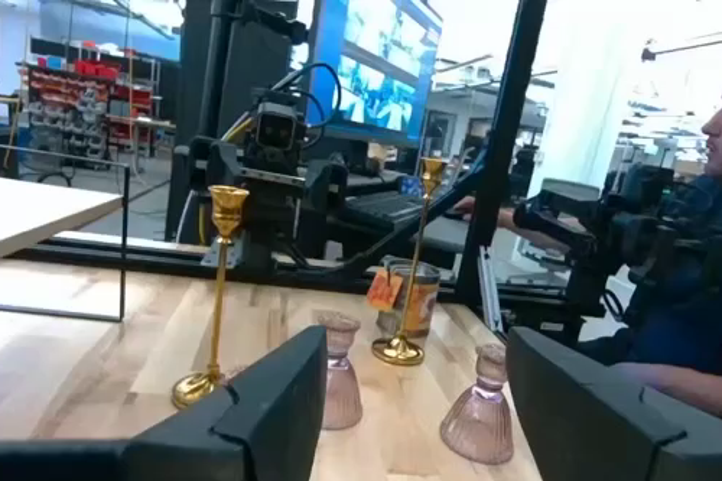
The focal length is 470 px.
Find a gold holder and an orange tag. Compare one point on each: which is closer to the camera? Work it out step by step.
Gold holder: at (194, 387), depth ≈ 36.8 cm
Orange tag: at (387, 283), depth ≈ 57.4 cm
Comparison: 36.8 < 57.4
Closer to the camera: gold holder
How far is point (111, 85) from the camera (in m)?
3.348
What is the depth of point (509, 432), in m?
0.380
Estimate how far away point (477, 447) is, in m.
0.359
